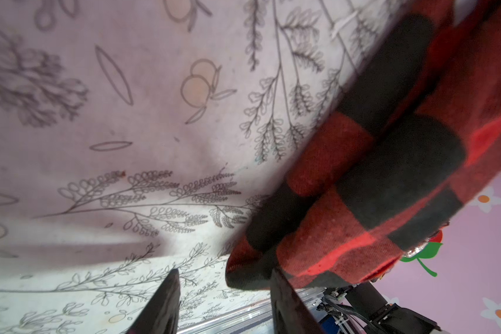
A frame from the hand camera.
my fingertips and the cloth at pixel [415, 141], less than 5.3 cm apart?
no
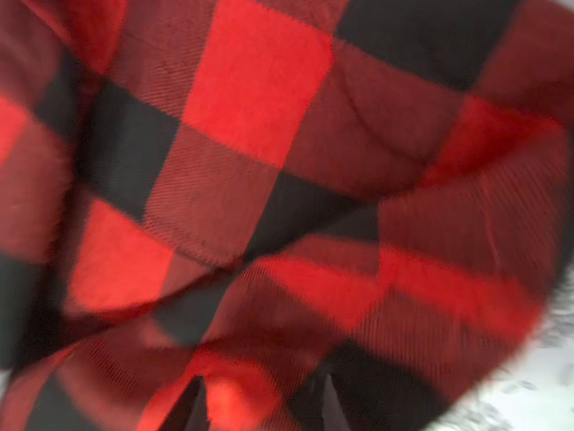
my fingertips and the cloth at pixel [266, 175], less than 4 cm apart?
no
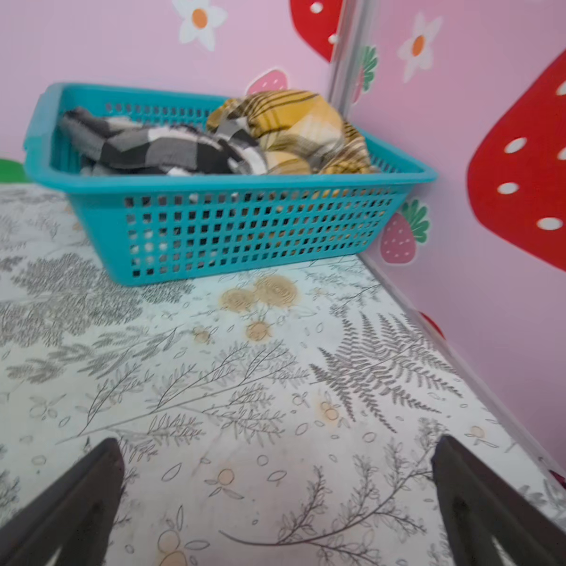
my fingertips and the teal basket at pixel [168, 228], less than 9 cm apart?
no
